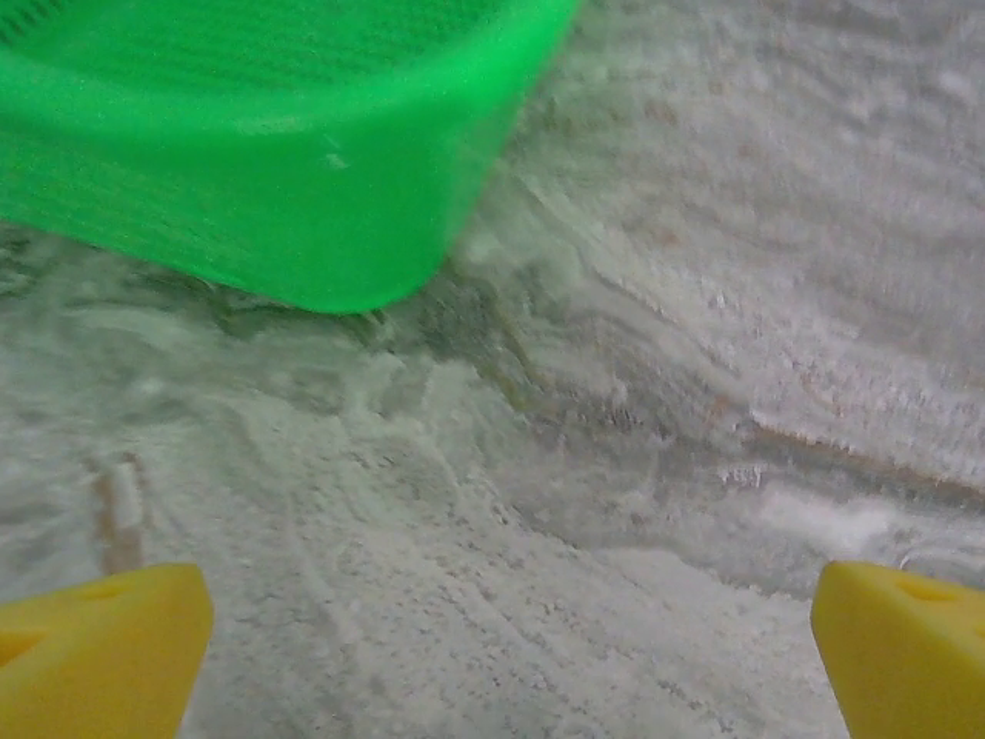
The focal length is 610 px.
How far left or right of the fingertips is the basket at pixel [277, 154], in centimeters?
4.0 cm left, approximately.
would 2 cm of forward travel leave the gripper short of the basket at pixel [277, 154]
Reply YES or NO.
YES
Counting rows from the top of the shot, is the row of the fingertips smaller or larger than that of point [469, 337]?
The row number is larger for the fingertips.
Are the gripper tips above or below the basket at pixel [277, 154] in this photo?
In the photo, the gripper tips are below the basket at pixel [277, 154].
